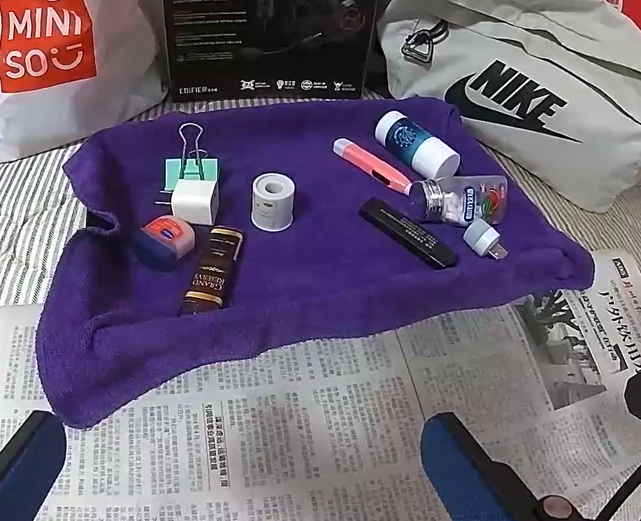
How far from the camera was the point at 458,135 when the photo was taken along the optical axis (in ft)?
1.25

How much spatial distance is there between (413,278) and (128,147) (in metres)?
0.25

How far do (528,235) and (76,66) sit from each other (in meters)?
0.38

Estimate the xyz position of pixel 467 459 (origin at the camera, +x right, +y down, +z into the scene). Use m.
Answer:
(0.035, 0.044, 0.087)

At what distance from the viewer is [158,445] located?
0.20m

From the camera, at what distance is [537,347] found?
0.894ft

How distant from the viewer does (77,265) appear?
22.0 centimetres

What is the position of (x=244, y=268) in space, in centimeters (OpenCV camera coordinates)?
(-5.0, 0.5, 27.7)

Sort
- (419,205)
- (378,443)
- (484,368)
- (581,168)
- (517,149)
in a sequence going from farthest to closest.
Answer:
(517,149)
(581,168)
(419,205)
(484,368)
(378,443)

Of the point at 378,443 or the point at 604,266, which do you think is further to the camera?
the point at 604,266

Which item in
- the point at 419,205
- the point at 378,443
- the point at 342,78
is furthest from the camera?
the point at 342,78

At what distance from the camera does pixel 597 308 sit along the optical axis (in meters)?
0.30

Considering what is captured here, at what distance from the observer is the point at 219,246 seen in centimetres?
27.3

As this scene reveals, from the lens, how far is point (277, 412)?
0.22m

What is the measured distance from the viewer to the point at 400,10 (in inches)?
15.42

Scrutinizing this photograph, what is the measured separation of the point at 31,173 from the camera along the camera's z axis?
326mm

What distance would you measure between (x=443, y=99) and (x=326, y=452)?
1.174 ft

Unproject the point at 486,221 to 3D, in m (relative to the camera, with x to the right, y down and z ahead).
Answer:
(0.136, -0.033, 0.331)

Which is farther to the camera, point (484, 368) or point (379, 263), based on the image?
point (379, 263)

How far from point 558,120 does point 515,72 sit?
6.1 centimetres

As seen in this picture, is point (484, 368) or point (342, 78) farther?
point (342, 78)

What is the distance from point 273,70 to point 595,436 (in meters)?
0.43

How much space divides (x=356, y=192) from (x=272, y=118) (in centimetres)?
10.0
